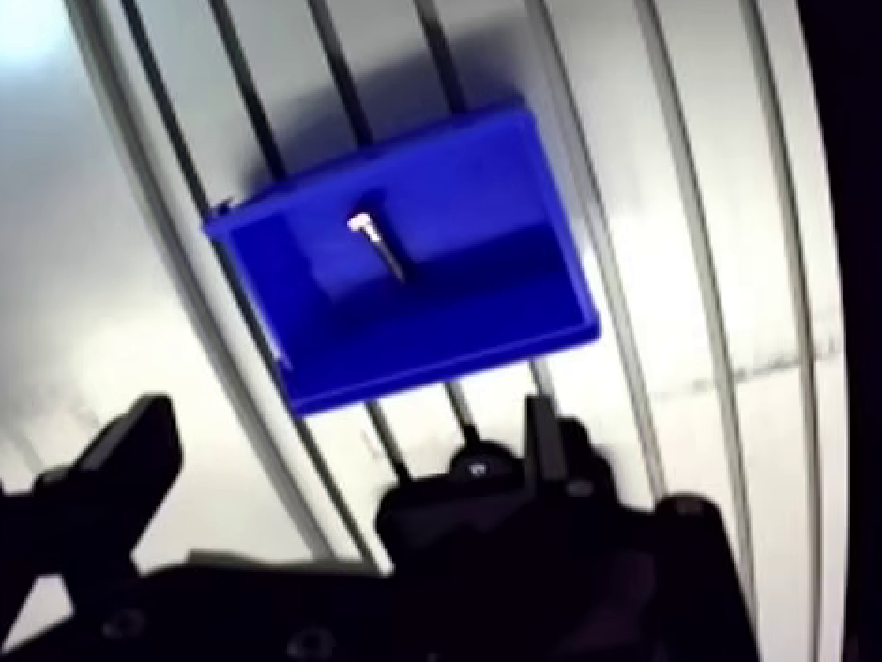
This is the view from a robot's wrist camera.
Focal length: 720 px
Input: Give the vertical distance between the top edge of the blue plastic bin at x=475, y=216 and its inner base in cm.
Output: 7.0 cm
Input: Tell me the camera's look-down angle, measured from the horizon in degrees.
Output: 63°
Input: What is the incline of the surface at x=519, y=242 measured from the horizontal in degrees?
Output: 5°
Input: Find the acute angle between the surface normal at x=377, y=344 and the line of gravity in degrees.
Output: 82°
